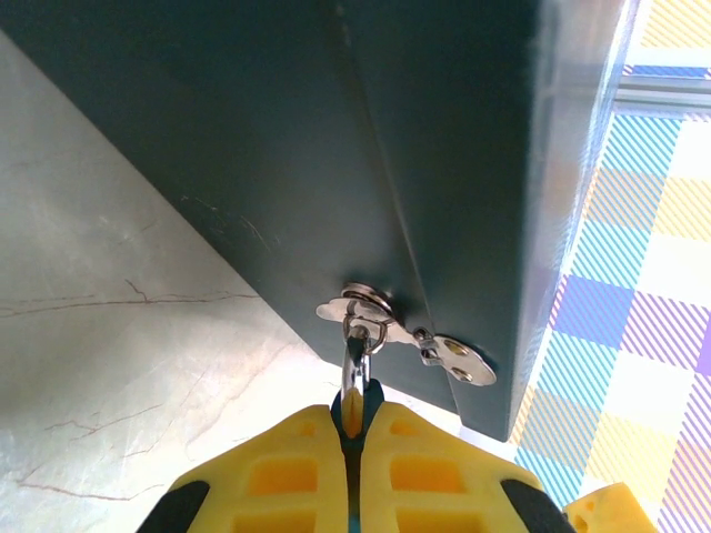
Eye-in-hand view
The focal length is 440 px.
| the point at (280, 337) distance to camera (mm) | 145 |
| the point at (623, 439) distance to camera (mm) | 583 |
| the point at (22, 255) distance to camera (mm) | 71 |
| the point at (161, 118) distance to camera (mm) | 60 |
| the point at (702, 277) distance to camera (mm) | 589 |
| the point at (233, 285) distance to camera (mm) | 118 |
